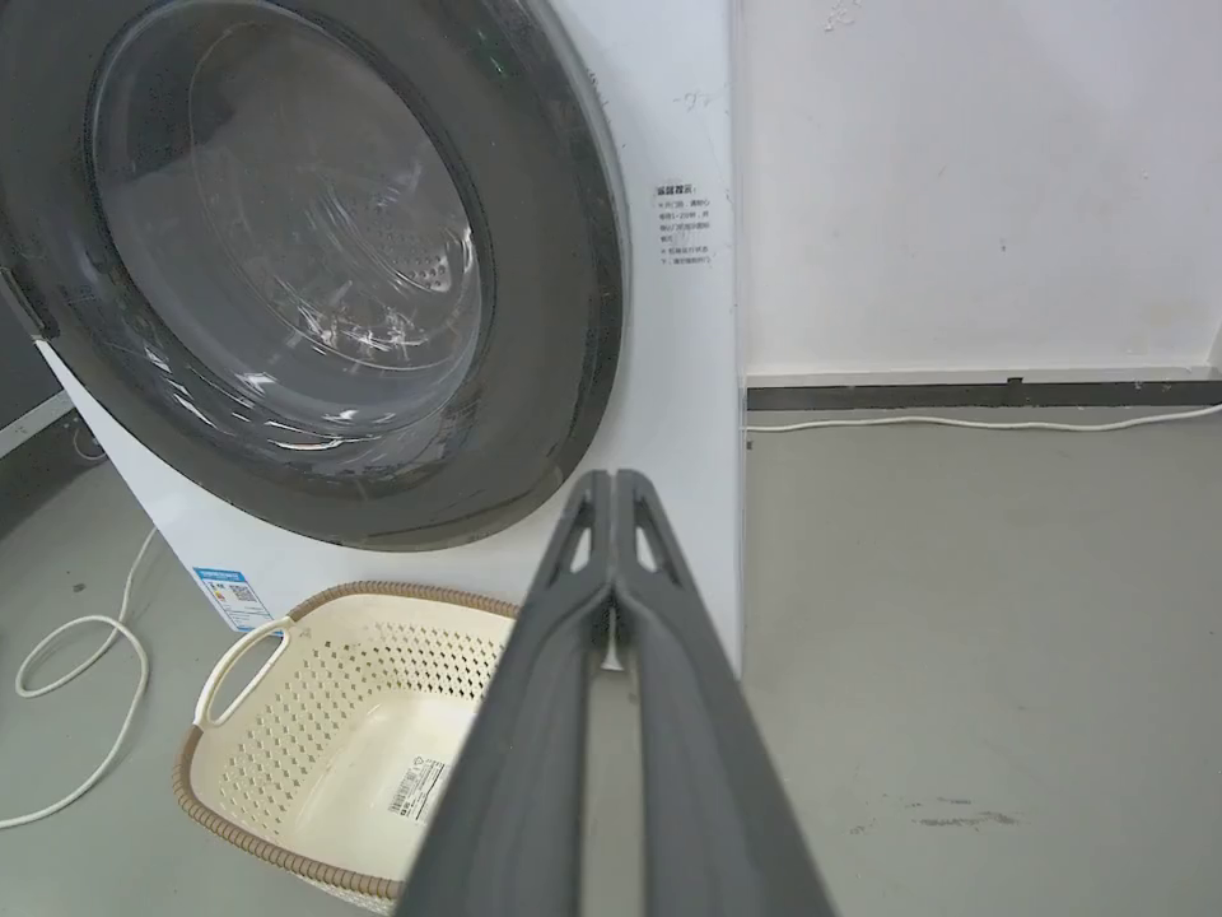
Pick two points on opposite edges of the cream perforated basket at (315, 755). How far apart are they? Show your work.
Real size ≈ 24.9 cm
Endpoints: (271, 862), (388, 583)
Apparent size = √((388 − 271)² + (862 − 583)²) = 303 px
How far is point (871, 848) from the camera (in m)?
0.504
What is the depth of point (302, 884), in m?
0.539
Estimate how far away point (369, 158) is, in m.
0.410
